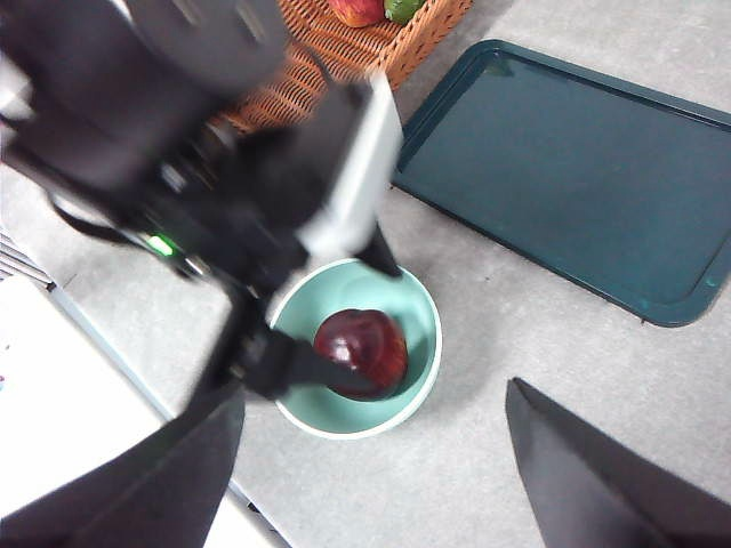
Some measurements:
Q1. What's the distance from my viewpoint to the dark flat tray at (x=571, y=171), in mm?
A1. 389 millimetres

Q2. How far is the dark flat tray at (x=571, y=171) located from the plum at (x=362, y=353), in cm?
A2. 21.2 centimetres

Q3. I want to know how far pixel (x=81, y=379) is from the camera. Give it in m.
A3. 0.454 metres

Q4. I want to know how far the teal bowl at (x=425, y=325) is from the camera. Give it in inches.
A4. 13.8 inches

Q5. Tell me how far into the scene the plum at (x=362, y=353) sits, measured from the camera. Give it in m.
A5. 0.317 metres

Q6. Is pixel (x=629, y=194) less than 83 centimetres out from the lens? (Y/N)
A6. Y

